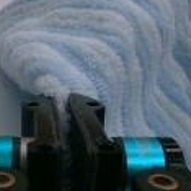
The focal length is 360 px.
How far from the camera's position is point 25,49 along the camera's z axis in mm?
154

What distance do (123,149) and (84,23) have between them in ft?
0.333

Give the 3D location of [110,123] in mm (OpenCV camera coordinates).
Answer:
(5, 12, 155)

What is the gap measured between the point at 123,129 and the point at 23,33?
6.6cm

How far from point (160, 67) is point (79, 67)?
2.00 inches

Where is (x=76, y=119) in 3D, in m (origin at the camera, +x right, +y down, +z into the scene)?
(-0.006, 0.006, 0.095)

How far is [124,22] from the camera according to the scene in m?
0.174

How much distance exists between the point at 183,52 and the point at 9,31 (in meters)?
0.092

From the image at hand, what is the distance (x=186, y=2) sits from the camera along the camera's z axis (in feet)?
0.647

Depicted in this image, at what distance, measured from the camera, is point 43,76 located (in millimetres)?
135

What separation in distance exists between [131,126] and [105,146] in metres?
0.087

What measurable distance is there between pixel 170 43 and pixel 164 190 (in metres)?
0.129

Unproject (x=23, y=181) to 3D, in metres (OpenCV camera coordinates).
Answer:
(-0.014, 0.017, 0.068)

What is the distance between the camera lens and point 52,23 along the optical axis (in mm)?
181

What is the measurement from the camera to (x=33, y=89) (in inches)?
5.49

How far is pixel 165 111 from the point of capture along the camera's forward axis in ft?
0.598

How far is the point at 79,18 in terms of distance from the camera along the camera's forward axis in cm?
17.7

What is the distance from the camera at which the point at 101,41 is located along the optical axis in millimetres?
167
